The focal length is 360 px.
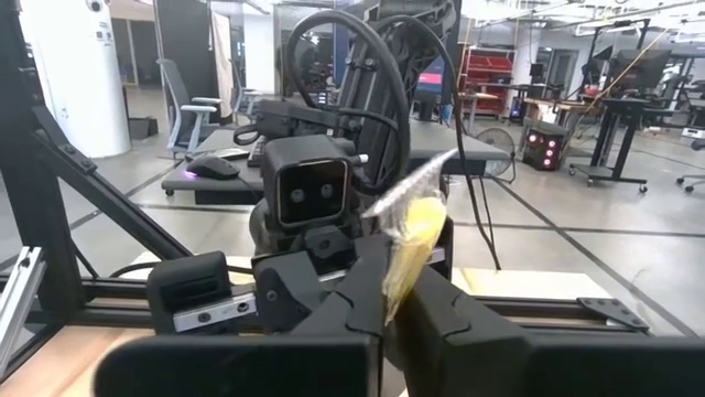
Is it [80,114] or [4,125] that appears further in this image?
[80,114]

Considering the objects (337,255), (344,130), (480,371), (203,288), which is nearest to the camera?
(480,371)

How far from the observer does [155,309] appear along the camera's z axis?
175mm

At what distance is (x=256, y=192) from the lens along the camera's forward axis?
802 mm

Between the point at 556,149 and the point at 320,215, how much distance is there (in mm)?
5440

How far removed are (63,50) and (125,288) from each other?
3.520m

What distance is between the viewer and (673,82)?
4423 mm

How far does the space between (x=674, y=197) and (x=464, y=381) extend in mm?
5587

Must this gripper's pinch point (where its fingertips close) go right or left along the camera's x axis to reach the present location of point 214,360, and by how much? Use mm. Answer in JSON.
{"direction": "left", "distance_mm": 24}

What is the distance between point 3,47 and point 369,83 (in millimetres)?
341

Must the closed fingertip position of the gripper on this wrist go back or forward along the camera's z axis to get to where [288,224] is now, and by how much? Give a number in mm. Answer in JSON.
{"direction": "forward", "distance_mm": 93}

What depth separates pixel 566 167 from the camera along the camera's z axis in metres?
5.082

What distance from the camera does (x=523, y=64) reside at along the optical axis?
195.94 inches

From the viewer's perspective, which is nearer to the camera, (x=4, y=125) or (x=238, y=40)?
(x=4, y=125)

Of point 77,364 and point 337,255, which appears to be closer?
point 337,255

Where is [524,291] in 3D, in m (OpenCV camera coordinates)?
(0.267, 0.143, 0.554)

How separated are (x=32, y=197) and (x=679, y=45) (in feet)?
20.327

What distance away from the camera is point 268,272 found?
173 mm

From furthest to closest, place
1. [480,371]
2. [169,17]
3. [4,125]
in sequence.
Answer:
1. [169,17]
2. [4,125]
3. [480,371]

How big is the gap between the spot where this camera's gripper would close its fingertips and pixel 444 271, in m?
0.131

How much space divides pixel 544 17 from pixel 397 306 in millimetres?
5881

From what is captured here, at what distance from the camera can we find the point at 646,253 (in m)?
2.829

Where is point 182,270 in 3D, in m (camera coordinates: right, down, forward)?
(-0.086, 0.035, 0.177)

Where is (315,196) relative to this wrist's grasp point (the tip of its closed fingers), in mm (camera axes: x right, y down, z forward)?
(-32, -20, 92)

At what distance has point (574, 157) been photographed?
5.172 metres

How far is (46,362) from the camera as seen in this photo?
0.391 m

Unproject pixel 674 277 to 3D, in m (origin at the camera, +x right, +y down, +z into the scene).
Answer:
(2.283, 0.550, 2.507)
